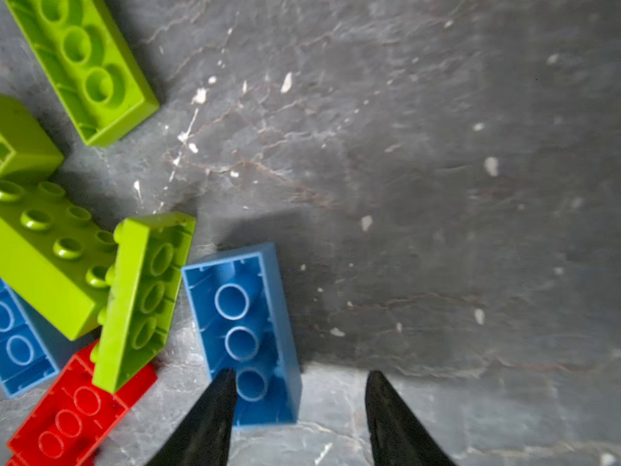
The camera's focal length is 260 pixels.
fingertip-to-thin lime green brick at (153,238) distance (centimeters) = 7
gripper tip distance to the thick green brick at (70,30) (centimeters) = 15
fingertip offset to the blue lego brick at (233,282) (centimeters; use signs: + is right and up and forward) = (-2, 3, 2)
